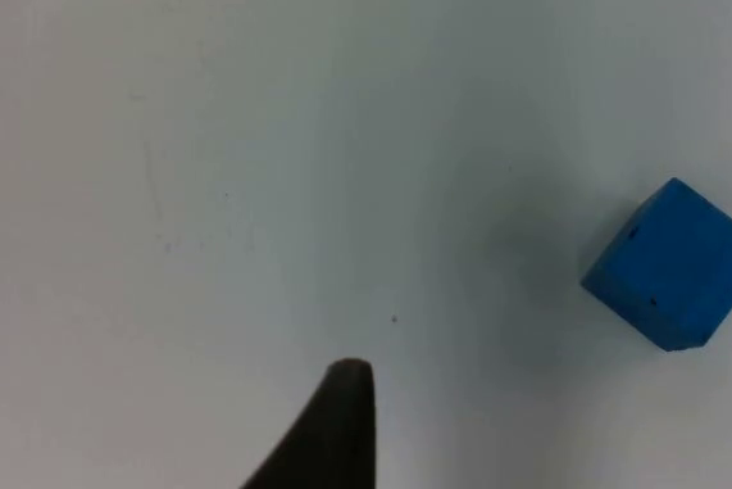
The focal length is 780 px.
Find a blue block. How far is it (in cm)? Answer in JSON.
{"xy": [676, 263], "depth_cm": 30.8}
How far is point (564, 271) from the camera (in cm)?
36.1
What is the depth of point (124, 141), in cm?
37.9
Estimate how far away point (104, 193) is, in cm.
37.3
